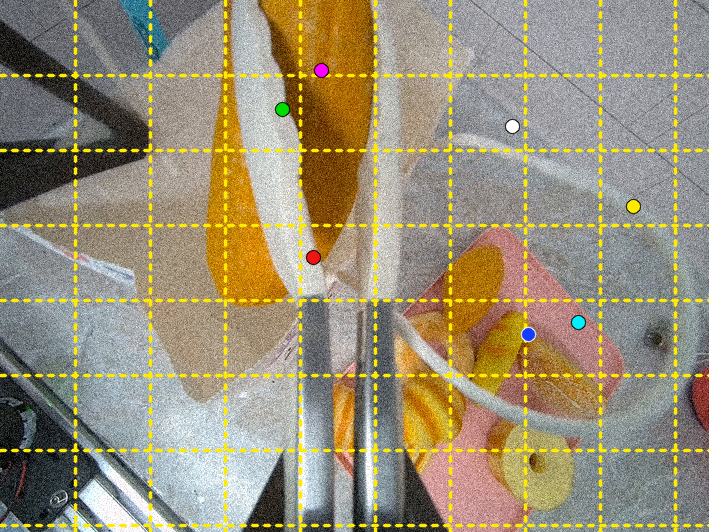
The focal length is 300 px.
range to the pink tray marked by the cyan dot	445 millimetres.
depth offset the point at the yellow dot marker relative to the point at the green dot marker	448 millimetres.
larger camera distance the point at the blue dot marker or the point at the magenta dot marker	The point at the blue dot marker.
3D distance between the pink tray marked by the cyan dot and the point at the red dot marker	510 millimetres.
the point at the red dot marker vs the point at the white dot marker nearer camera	The point at the red dot marker.
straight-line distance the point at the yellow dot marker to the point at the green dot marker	659 millimetres.
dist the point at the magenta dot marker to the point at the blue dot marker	450 millimetres.
